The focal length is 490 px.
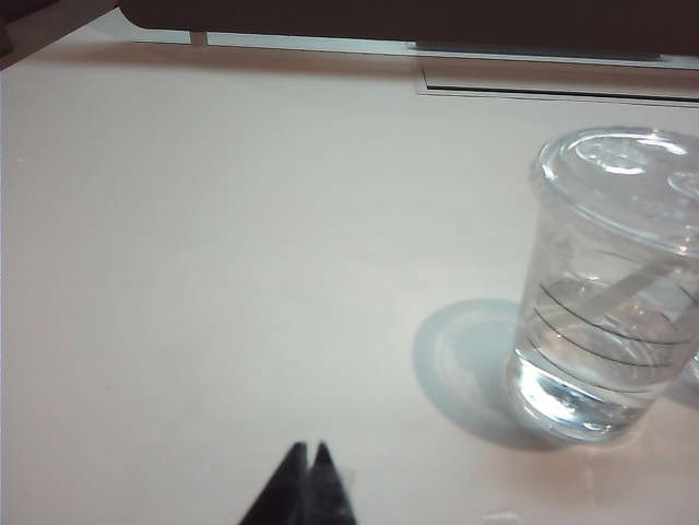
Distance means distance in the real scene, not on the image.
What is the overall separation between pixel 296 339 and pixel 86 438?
0.358ft

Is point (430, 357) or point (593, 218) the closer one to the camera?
point (593, 218)

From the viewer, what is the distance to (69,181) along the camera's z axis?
0.403 metres

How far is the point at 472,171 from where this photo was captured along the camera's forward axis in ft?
1.456

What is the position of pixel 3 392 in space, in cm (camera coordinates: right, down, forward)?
(-17.5, 6.3, 24.4)

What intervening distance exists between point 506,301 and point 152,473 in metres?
0.215

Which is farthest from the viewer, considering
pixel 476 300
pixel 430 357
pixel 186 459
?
pixel 476 300

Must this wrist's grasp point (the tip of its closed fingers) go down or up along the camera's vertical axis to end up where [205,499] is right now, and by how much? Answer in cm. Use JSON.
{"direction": "down", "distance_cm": 6.0}

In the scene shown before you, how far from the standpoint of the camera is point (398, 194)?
0.407 metres

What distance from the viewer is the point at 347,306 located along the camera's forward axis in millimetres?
301

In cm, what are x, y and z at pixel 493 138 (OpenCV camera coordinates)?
(13.5, -12.6, 49.8)

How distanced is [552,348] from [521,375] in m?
0.032

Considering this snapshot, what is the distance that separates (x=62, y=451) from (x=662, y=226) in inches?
10.13

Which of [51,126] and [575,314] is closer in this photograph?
[575,314]

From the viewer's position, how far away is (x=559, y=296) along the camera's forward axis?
19.3 centimetres

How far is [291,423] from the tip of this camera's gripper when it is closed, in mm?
149

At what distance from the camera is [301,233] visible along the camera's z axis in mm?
359

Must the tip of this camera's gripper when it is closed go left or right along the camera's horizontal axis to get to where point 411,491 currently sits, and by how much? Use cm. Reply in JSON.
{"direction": "right", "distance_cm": 3.2}

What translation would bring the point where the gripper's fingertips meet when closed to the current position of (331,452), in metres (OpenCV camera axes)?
(-0.003, 0.048, 0.132)

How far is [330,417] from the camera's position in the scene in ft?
0.789

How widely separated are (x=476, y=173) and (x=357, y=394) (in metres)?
0.261

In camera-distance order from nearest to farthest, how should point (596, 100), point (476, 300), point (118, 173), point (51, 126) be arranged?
point (476, 300) → point (118, 173) → point (51, 126) → point (596, 100)

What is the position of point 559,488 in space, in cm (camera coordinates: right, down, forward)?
(8.8, 9.8, 21.8)

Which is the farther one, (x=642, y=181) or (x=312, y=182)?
(x=312, y=182)

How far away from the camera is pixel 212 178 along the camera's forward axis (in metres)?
0.415

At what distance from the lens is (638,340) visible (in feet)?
0.604

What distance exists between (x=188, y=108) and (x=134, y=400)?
0.372m
